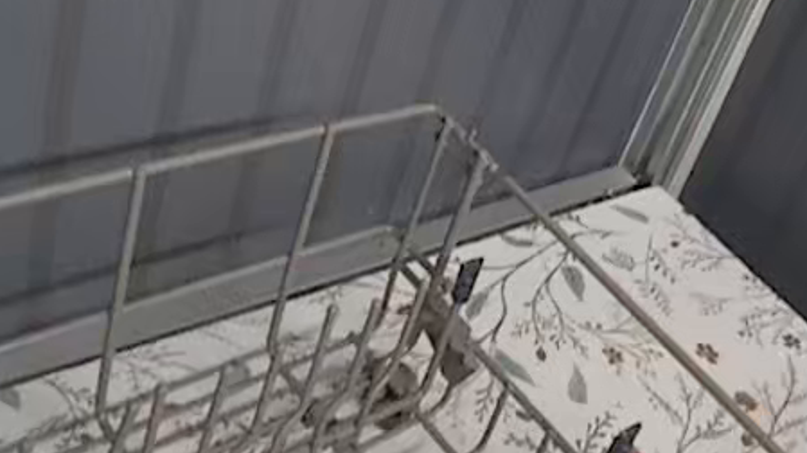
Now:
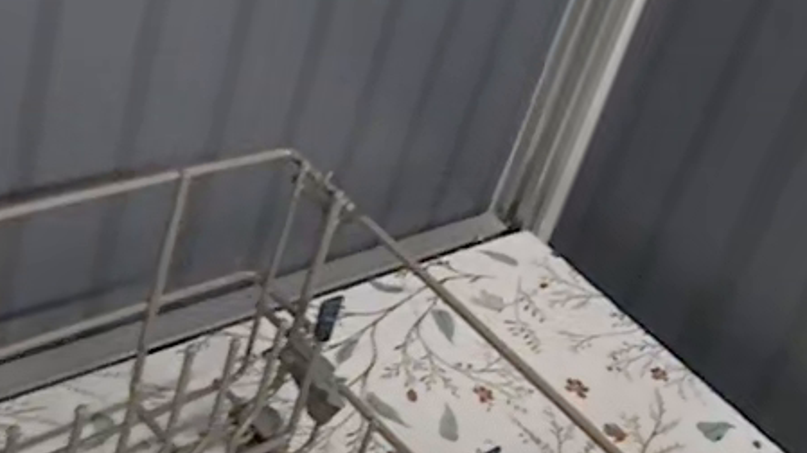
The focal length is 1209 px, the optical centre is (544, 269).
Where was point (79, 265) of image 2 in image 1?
[219, 208]
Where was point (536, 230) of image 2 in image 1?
[667, 186]
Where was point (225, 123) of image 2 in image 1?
[365, 71]
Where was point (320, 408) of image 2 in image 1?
[455, 369]
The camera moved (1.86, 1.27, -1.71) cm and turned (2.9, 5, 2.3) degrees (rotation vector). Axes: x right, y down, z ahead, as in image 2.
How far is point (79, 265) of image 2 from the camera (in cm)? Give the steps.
Same point in image 1: (219, 208)
Lens distortion: small
With the camera's turn undone = (219, 208) rotated by (-2.9, -5, -2.3) degrees = (102, 284)
Parallax in x = 102 - 79 = 23 px
Pixels from centre = 102 - 544 = -442 px
Depth = (focal length * move right - pixels from centre * move ahead) / parallax = (1209 * 1.86 - (-442) * (-1.71)) / 23 = (2248.74 - 755.82) / 23 = 1492.92 / 23 = 64.9 cm
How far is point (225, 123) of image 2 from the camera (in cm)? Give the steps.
Same point in image 1: (365, 71)
Lens distortion: small, but non-square pixels can throw off triangulation
Depth: about 66.9 cm
